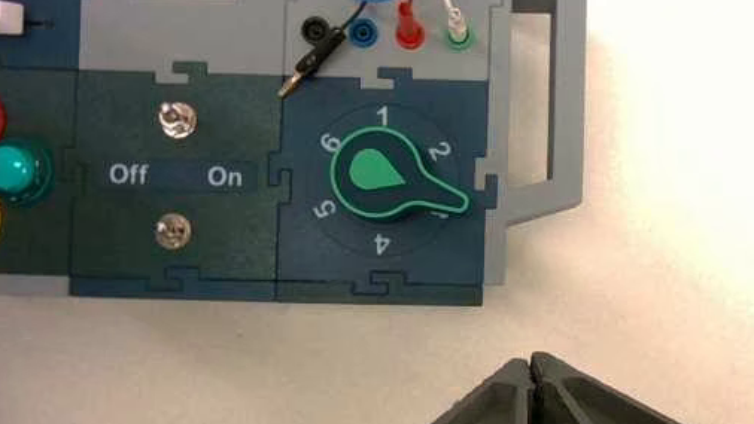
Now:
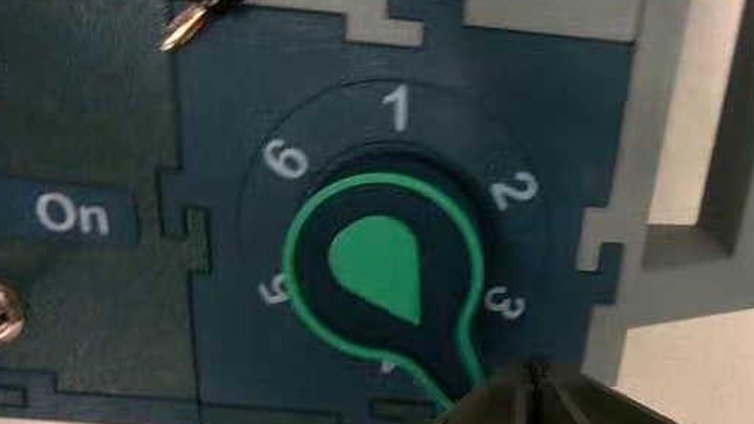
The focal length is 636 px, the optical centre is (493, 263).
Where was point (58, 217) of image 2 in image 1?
[218, 178]
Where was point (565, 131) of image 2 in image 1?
[461, 122]
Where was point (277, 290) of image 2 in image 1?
[323, 210]
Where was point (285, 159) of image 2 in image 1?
[330, 143]
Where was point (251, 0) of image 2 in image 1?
[317, 74]
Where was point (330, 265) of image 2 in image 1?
[350, 174]
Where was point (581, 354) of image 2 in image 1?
[484, 242]
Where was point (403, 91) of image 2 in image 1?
[385, 108]
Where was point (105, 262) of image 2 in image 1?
[237, 201]
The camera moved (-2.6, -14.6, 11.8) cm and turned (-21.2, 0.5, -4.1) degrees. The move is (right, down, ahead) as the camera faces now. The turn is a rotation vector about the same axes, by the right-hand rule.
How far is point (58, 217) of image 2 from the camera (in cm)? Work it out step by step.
In image 1: (218, 178)
Lens distortion: small
With the camera's turn undone = (218, 178) rotated by (21.2, -0.5, 4.1) degrees = (190, -112)
Parallax in y = -112 − 217 = -329 px
Pixels from centre = -112 − 263 = -375 px
Depth = (focal length × move down − pixels from centre × move ahead) / parallax = (636 × (-14.6) − (-375) × 11.8) / (-329) = (-9285.6 − (-4425)) / (-329) = -4860.6 / (-329) = 14.8 cm
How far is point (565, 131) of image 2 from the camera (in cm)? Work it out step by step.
In image 1: (461, 122)
Lens distortion: small
With the camera's turn undone = (461, 122) rotated by (21.2, -0.5, 4.1) degrees = (471, -164)
Parallax in y = -164 − 131 = -295 px
Pixels from centre = -164 − 263 = -427 px
Depth = (focal length × move down − pixels from centre × move ahead) / parallax = (636 × (-14.6) − (-427) × 11.8) / (-295) = (-9285.6 − (-5038.6)) / (-295) = -4247 / (-295) = 14.4 cm
